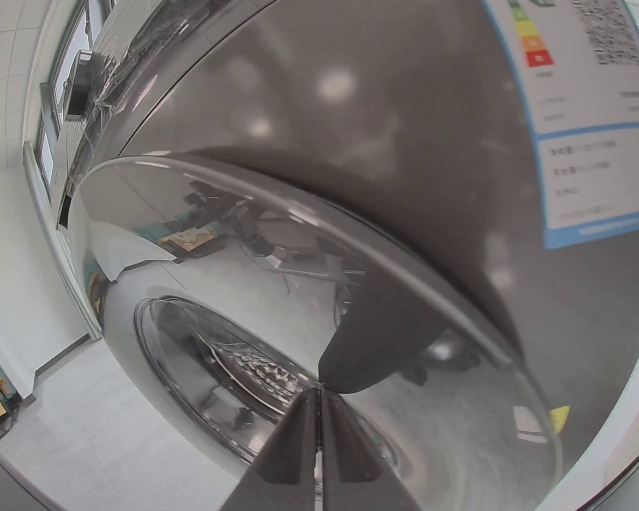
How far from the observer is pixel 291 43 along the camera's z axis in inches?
2.79

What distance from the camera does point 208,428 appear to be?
0.260 metres

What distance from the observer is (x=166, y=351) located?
232 millimetres

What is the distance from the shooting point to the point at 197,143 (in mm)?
95

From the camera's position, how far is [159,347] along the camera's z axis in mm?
224

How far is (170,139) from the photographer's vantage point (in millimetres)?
94

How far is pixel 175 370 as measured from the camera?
0.246 metres

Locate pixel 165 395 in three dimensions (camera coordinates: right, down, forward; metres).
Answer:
(-0.196, 0.178, 0.245)

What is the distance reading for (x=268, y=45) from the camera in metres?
0.072

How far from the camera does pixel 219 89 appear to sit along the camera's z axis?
77 millimetres
